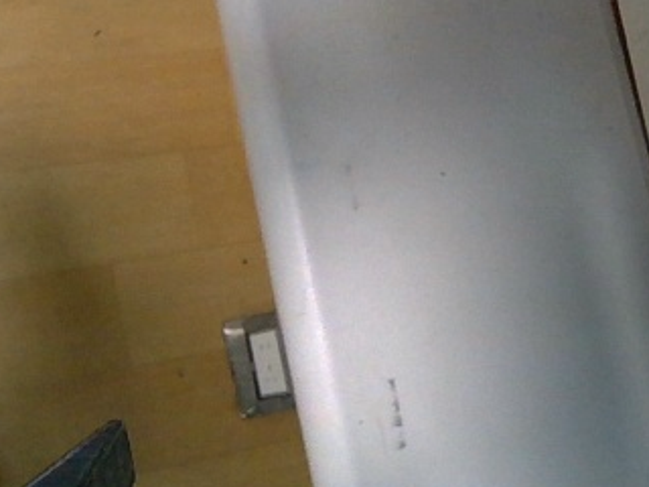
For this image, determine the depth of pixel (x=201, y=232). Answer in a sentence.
The estimated depth of pixel (x=201, y=232) from the camera is 101.3 centimeters.
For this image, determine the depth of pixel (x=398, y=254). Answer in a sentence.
The estimated depth of pixel (x=398, y=254) from the camera is 24.9 centimeters.
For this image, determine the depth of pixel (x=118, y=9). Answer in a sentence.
The estimated depth of pixel (x=118, y=9) from the camera is 103.9 centimeters.
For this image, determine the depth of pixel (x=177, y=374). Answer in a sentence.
The estimated depth of pixel (x=177, y=374) from the camera is 98.2 centimeters.
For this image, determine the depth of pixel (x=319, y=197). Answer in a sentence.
The estimated depth of pixel (x=319, y=197) from the camera is 24.7 centimeters.
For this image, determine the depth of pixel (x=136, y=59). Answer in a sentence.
The estimated depth of pixel (x=136, y=59) from the camera is 103.2 centimeters.
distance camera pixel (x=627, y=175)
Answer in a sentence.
The picture puts pixel (x=627, y=175) at a depth of 26.8 centimeters.
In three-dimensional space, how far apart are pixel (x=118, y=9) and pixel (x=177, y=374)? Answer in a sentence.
The real-world distance between pixel (x=118, y=9) and pixel (x=177, y=374) is approximately 46.2 centimeters.
